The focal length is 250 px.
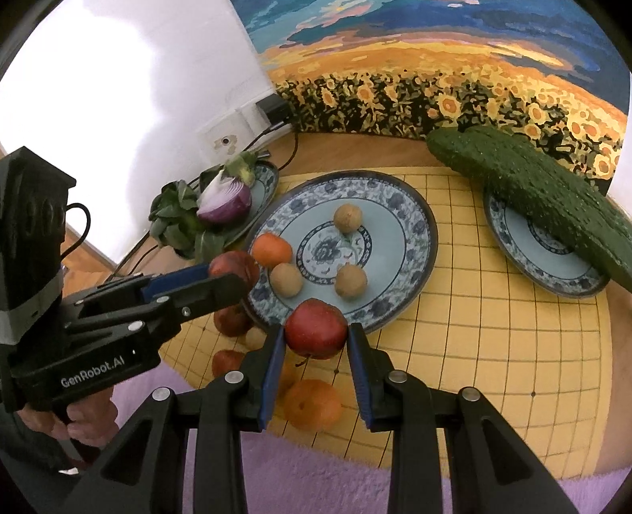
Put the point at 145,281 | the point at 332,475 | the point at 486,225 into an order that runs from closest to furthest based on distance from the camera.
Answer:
the point at 332,475 < the point at 145,281 < the point at 486,225

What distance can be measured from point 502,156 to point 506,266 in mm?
89

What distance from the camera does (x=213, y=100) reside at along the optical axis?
0.330m

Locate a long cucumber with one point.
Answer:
(538, 190)

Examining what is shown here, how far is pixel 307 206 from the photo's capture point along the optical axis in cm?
25.6

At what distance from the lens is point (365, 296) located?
17.5 cm

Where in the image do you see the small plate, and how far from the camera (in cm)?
(518, 246), 14.8 cm

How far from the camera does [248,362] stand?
0.284 ft

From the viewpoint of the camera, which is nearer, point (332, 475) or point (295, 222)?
point (332, 475)

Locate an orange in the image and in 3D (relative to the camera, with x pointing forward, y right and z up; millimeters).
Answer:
(271, 249), at (202, -37, 6)

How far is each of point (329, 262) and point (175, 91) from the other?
385mm

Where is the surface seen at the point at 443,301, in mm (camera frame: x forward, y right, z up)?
(157, 91, -31)

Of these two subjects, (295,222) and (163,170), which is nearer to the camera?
(295,222)

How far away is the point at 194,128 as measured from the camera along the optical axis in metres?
0.349

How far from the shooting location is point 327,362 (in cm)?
16.4

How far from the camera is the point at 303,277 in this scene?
20.7 centimetres

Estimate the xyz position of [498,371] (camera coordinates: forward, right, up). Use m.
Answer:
(0.114, 0.118, -0.073)

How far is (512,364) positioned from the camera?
0.111 metres

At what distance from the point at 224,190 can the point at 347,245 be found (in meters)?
0.153

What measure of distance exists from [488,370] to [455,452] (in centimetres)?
9.9
